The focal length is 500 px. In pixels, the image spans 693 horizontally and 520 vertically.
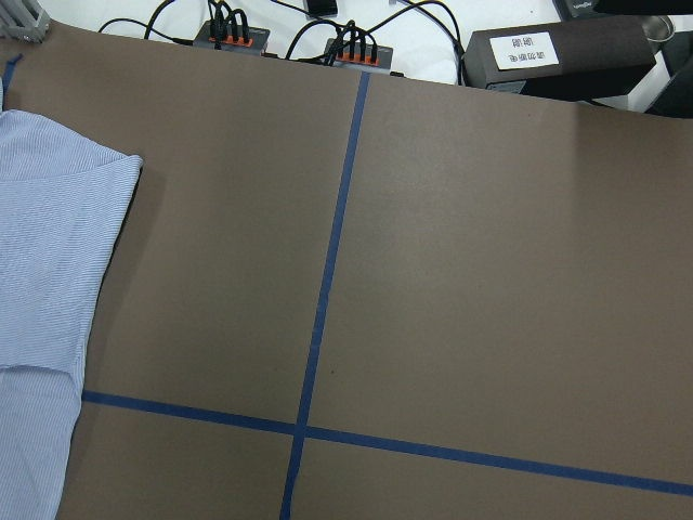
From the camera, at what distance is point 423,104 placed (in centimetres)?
57.3

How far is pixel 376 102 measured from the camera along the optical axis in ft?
1.88

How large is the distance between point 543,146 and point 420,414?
32.4cm

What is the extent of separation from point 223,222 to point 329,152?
139 mm

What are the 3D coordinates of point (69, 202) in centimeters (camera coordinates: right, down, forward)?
(-29.1, -5.9, 52.3)

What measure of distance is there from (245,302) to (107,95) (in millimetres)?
290

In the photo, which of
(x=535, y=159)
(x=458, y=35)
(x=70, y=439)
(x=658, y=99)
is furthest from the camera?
(x=458, y=35)

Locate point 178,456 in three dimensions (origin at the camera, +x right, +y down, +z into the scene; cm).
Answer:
(-15.5, 18.1, 45.7)

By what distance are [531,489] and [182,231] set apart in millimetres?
421

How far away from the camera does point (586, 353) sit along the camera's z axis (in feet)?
1.63

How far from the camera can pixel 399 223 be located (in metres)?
0.53

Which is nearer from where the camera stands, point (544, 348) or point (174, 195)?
point (544, 348)

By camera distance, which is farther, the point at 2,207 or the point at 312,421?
the point at 2,207

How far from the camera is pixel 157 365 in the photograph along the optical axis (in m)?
0.48

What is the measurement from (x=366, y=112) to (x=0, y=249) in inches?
16.18

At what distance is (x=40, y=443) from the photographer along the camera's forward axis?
0.46 m

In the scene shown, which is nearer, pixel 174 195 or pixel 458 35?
pixel 174 195

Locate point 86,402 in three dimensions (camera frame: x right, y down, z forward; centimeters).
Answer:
(-24.6, 13.5, 46.9)

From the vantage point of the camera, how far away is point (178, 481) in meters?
0.45

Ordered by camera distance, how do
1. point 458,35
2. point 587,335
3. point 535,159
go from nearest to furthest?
point 587,335, point 535,159, point 458,35

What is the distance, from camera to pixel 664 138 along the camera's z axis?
57.0 centimetres

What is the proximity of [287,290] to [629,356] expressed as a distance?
1.142ft

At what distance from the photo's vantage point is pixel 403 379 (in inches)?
19.07
